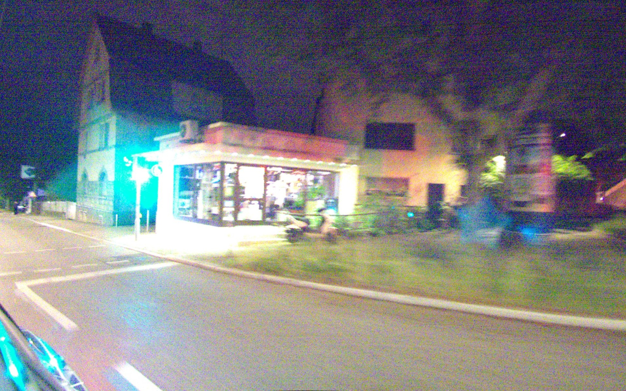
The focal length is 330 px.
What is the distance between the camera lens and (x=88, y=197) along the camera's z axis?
23.0 metres

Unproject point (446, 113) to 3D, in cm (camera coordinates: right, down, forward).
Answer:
(287, -163, 678)

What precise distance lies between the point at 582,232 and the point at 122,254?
1597cm

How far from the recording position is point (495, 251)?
633cm

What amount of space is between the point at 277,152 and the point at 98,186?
654 inches

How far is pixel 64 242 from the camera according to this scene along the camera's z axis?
12.5 meters

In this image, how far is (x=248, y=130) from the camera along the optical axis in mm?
11299

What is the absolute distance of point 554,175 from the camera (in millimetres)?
9436

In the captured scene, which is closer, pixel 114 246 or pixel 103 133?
pixel 114 246

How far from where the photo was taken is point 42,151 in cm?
4303

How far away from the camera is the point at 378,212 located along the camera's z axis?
1313cm

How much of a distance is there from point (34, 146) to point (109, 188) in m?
32.5

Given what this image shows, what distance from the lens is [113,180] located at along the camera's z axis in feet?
63.0

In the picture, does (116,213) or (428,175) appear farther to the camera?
(116,213)

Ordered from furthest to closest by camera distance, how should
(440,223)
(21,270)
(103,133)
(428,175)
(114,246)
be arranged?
(103,133) → (428,175) → (440,223) → (114,246) → (21,270)

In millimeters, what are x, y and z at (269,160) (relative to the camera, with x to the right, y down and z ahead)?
(-1417, -1225, 11925)

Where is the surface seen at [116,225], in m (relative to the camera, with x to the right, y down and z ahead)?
(-11.36, 1.82, 19.25)

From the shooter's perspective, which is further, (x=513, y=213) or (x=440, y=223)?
(x=440, y=223)

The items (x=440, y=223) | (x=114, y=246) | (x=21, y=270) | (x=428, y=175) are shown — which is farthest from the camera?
(x=428, y=175)

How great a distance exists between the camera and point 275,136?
1205 cm

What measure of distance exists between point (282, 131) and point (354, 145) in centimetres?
353

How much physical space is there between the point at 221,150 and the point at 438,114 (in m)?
6.10

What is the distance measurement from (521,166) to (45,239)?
18.1 m
